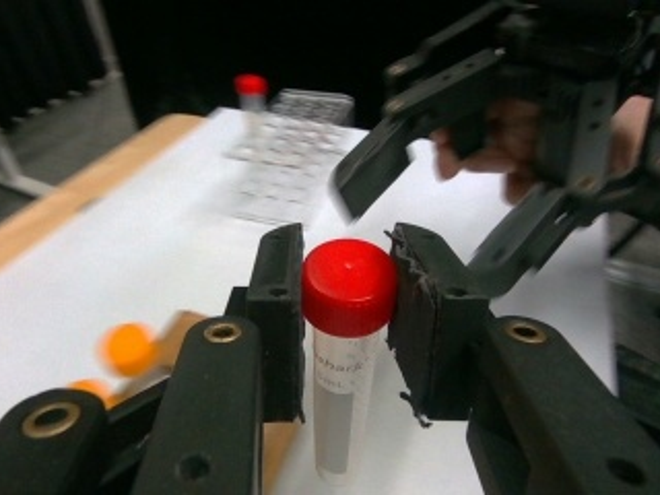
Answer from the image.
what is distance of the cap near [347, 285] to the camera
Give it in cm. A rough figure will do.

9 centimetres

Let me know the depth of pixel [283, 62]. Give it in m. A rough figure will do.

1.11 metres

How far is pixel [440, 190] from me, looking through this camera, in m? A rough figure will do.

0.48 metres

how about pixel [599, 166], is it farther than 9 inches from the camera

no

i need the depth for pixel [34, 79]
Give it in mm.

2074 millimetres

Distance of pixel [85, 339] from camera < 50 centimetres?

yes

